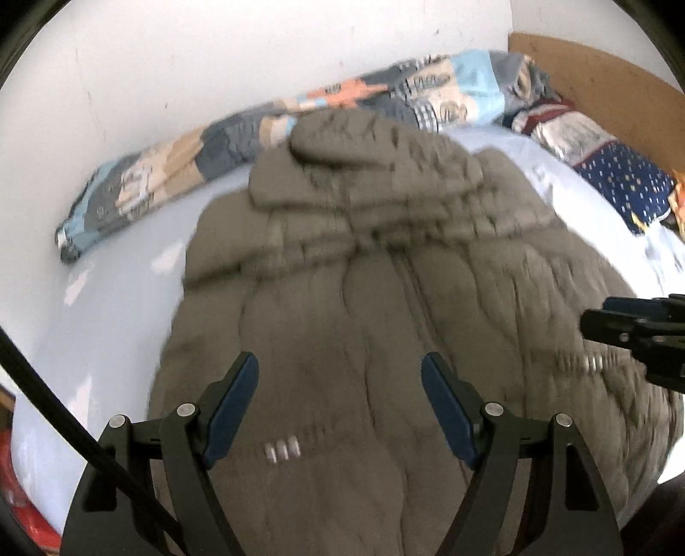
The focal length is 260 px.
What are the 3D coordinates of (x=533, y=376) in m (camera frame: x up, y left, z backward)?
(-0.064, -0.136, -0.142)

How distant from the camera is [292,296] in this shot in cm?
22.6

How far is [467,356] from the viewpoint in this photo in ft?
0.544

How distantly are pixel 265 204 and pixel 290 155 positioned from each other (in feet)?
0.289

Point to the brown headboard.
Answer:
(600, 73)

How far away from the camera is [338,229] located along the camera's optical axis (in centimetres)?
23.3

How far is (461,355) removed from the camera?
16.7 centimetres

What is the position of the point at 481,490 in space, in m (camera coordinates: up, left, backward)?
(-0.046, -0.031, -0.039)

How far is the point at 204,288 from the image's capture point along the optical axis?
250 millimetres

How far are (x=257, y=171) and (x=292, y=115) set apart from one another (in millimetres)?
385

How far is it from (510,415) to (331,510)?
121 millimetres

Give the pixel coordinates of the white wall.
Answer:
(193,56)

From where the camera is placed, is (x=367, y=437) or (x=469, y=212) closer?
(x=367, y=437)

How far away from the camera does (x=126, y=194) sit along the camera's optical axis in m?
0.524

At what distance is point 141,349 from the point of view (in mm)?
264

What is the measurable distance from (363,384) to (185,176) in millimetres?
656

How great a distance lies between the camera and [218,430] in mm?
65

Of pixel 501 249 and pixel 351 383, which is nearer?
pixel 351 383

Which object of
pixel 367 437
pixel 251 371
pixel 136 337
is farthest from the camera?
pixel 136 337
